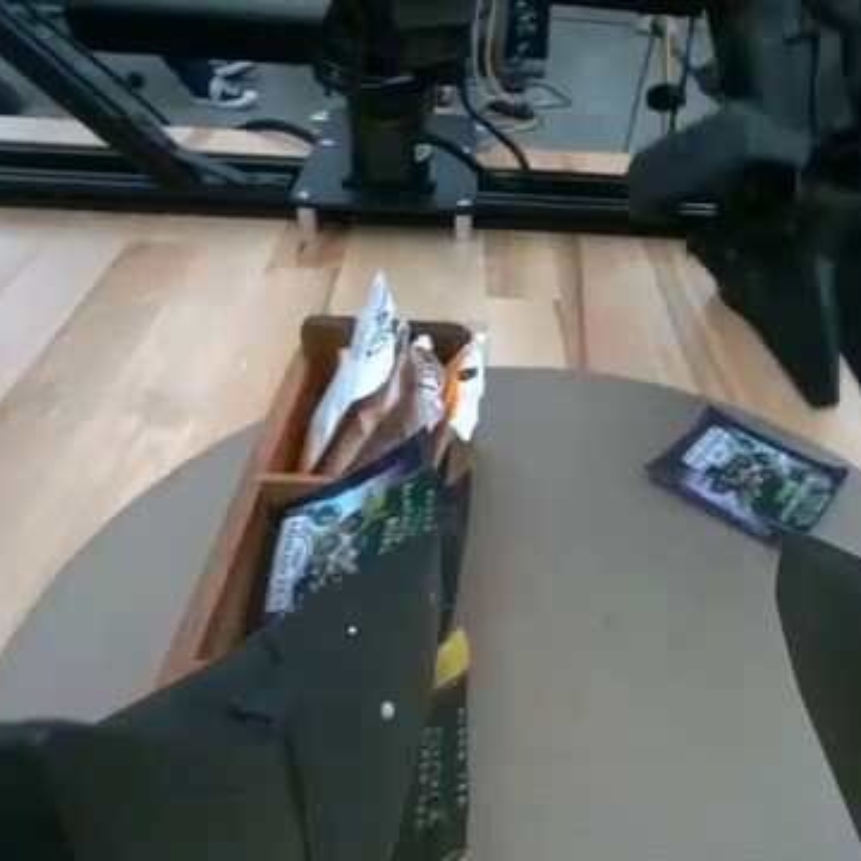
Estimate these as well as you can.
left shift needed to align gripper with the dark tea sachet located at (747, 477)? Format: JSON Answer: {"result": false}
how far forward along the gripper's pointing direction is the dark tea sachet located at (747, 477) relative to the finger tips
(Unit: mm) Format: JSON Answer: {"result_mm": 237}
